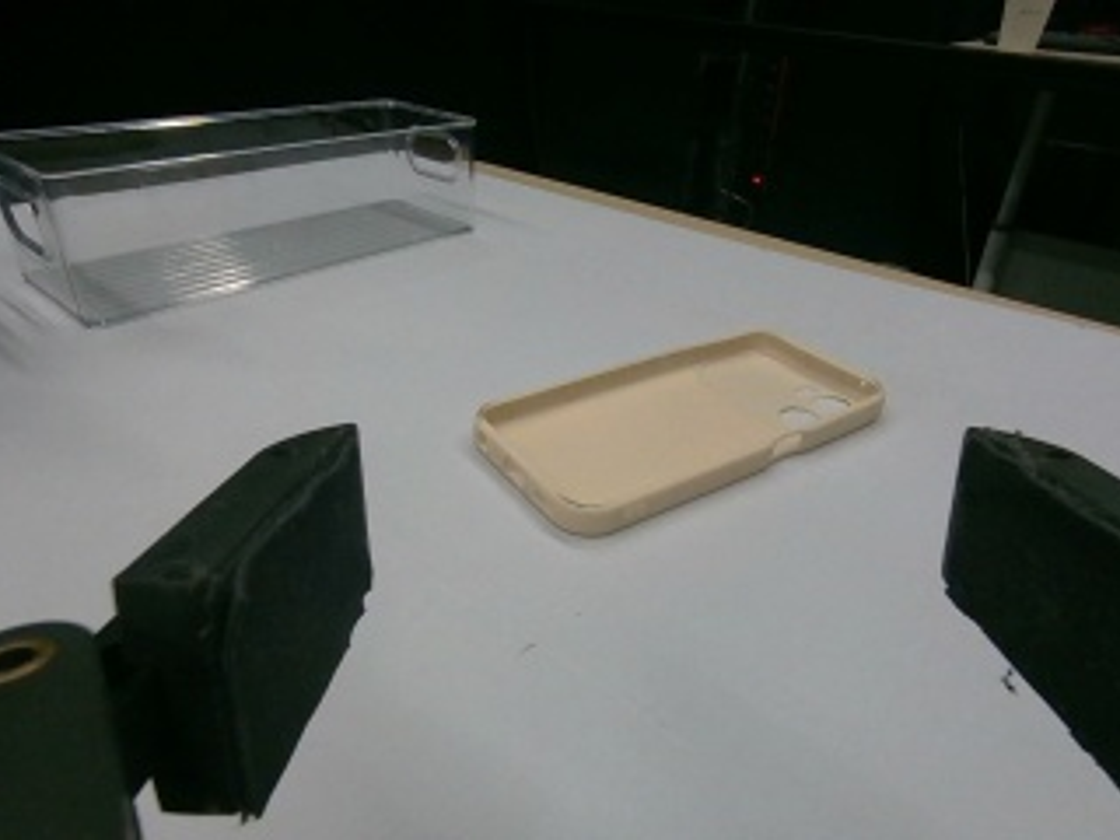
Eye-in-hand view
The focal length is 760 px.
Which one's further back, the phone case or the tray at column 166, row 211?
The tray

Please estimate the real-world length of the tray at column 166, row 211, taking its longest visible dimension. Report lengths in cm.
25.2 cm

